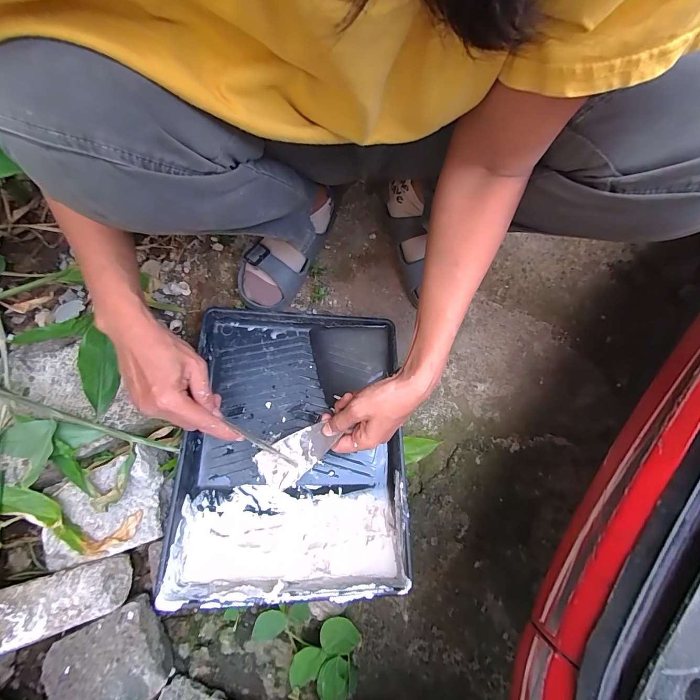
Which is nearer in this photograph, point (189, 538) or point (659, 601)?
point (659, 601)

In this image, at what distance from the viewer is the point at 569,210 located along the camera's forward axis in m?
0.280

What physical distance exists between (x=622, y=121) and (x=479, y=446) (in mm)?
409

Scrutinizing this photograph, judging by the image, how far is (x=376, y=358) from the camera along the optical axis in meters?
0.521

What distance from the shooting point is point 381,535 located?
451 millimetres

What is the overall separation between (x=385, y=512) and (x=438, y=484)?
91mm

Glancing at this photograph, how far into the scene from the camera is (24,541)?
465 millimetres

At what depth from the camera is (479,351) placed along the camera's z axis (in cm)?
55.1

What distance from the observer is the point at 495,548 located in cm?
46.9

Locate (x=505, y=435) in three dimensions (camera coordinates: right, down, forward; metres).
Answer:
(0.237, 0.130, 0.516)

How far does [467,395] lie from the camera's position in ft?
1.759

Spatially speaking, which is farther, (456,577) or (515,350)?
(515,350)

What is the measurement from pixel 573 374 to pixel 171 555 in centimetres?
61.7

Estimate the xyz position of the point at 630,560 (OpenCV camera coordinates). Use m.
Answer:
(0.172, 0.129, 0.209)

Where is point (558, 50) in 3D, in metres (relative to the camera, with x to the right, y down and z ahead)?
(0.109, -0.157, 0.178)

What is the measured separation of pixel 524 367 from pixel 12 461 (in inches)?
27.76

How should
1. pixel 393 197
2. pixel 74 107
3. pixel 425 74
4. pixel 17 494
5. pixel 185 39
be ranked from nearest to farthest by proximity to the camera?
1. pixel 74 107
2. pixel 185 39
3. pixel 425 74
4. pixel 17 494
5. pixel 393 197

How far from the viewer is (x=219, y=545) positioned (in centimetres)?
43.3

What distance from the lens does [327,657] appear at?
1.321ft

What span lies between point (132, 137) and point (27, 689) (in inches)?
25.53

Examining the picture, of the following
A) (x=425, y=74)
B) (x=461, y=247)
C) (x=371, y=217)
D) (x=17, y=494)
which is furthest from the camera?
(x=371, y=217)

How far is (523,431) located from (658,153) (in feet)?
1.298

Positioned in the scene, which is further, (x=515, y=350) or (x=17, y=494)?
(x=515, y=350)
